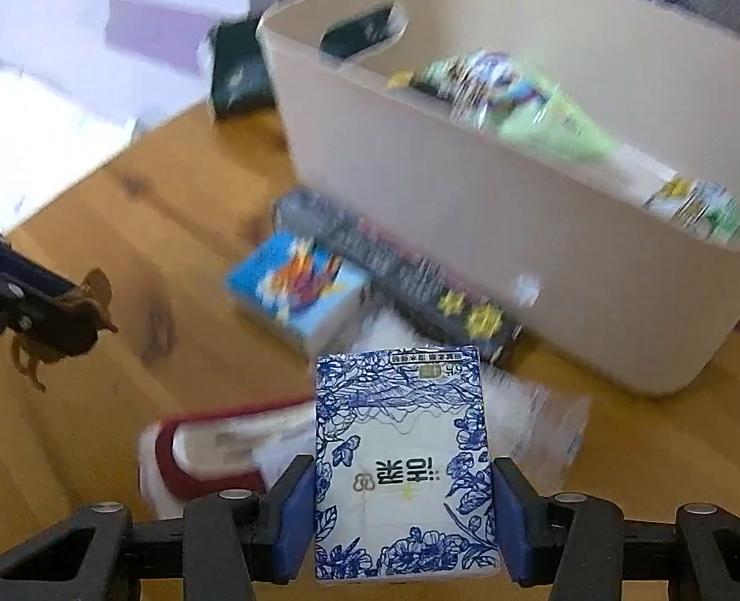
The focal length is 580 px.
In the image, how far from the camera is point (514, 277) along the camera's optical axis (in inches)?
10.32

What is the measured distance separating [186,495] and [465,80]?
10.42 inches

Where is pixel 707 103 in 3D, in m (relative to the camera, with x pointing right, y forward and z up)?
(0.200, 0.304, 0.121)

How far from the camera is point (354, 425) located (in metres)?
0.144

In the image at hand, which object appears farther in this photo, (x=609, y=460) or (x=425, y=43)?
(x=425, y=43)

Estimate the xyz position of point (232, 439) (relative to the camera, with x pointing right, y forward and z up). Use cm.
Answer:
(-5.0, 20.9, -5.0)

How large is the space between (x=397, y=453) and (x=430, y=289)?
0.504 feet

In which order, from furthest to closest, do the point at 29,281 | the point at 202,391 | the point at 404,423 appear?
1. the point at 202,391
2. the point at 29,281
3. the point at 404,423

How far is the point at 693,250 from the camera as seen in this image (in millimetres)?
175

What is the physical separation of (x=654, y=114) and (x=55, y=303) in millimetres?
349

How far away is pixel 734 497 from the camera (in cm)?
22.0

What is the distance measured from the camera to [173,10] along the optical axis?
2.109 ft

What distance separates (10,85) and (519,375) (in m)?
1.400

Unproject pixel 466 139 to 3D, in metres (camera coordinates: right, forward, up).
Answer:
(0.037, 0.222, 0.062)

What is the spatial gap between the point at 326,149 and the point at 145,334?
138mm

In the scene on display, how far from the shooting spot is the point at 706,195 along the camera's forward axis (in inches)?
10.19

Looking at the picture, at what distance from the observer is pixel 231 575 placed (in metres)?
0.070

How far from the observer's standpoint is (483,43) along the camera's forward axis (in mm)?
407

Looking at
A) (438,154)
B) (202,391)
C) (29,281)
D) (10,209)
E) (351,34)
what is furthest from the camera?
(10,209)

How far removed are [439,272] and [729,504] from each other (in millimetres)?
178

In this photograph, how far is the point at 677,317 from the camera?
20.5 cm

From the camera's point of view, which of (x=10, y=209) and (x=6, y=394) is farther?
(x=10, y=209)
